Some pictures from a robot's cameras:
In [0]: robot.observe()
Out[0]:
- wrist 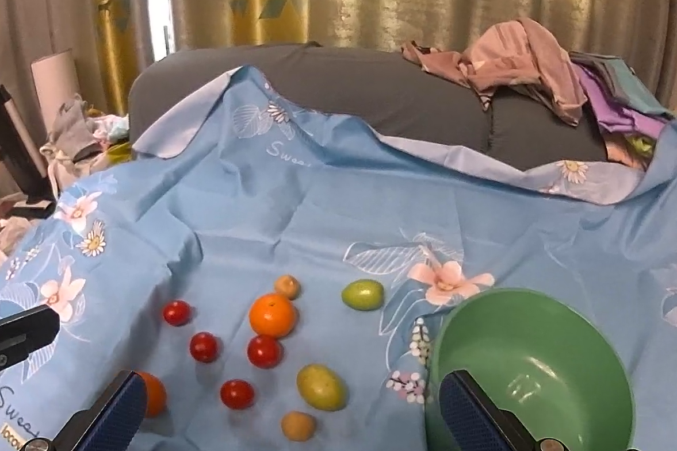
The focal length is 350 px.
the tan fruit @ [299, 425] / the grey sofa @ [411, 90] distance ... 0.60m
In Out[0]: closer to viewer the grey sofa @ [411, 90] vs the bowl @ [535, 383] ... the bowl
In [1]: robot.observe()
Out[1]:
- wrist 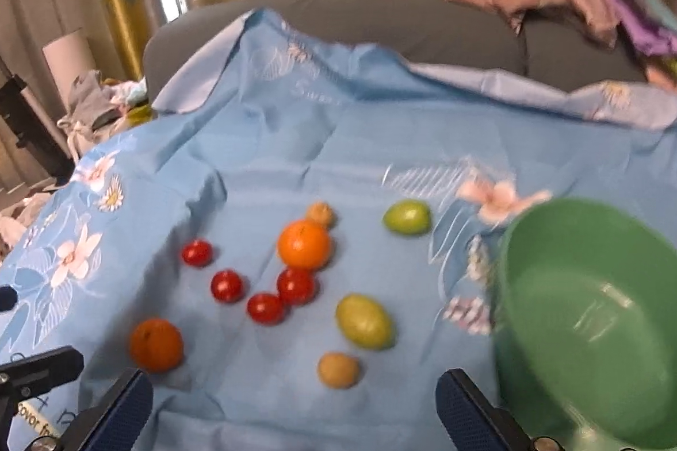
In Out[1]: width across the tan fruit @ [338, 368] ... 0.03m
